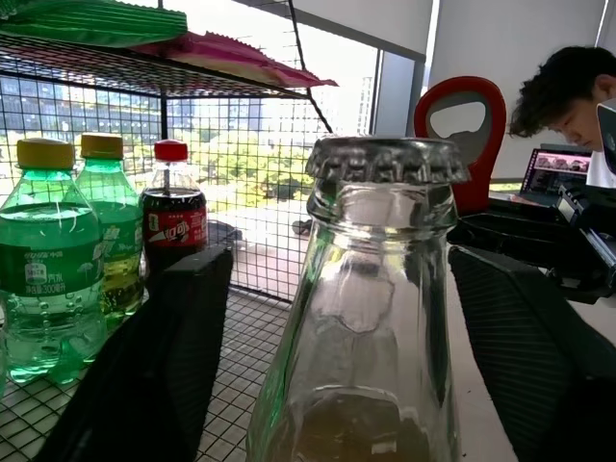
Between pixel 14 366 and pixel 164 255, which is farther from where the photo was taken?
pixel 164 255

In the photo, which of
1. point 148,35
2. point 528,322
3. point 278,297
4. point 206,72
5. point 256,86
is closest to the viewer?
point 528,322

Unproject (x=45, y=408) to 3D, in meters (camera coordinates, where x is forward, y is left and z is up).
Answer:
(0.232, 0.163, -0.111)

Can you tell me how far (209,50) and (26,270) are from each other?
0.550ft

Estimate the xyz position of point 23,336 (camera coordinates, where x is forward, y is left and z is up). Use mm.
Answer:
(235, 179, -67)

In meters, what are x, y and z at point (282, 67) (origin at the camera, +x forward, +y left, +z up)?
(0.247, 0.017, 0.106)

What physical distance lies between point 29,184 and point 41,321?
0.086 m

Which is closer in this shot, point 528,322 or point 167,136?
point 528,322

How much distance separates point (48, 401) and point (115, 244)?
116mm

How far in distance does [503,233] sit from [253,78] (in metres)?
0.184

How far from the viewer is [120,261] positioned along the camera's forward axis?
306 millimetres

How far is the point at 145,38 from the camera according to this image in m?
0.164

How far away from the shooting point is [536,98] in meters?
0.956

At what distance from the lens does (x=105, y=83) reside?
13.66 inches

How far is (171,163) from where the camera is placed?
0.336 meters

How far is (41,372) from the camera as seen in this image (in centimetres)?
24.8

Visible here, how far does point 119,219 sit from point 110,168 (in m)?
0.041

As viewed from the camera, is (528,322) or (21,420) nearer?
(528,322)

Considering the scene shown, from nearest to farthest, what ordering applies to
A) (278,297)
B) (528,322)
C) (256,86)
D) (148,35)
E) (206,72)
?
(528,322)
(148,35)
(206,72)
(256,86)
(278,297)

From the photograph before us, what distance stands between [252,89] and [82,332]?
22.5 centimetres

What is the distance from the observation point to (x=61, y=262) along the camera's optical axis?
0.230 m

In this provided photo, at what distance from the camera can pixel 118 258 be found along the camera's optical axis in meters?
0.304

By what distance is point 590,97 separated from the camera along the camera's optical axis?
35.55 inches
